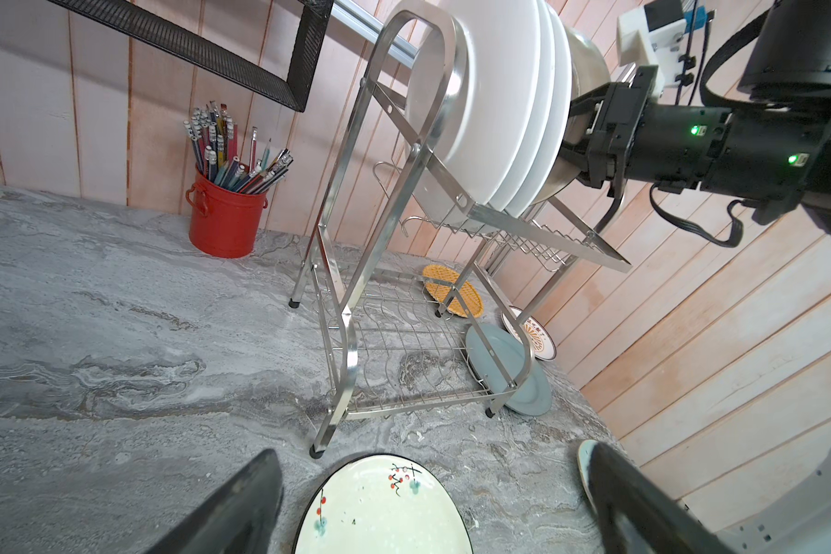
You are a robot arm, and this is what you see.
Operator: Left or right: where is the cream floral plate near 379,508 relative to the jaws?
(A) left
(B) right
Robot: A
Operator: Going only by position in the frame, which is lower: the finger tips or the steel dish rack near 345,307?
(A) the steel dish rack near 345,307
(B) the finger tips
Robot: B
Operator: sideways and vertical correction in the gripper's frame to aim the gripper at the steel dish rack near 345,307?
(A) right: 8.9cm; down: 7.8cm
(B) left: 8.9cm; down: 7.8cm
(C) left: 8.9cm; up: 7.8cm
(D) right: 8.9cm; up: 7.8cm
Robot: B
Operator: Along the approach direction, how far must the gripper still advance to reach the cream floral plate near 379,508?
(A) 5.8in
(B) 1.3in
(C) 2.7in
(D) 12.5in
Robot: A
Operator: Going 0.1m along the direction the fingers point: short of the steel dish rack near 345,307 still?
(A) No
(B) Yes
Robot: B
